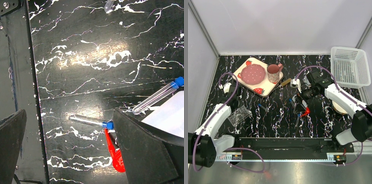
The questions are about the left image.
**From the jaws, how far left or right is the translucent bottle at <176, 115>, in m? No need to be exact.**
right: 0.14

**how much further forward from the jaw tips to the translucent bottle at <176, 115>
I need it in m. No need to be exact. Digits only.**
0.02

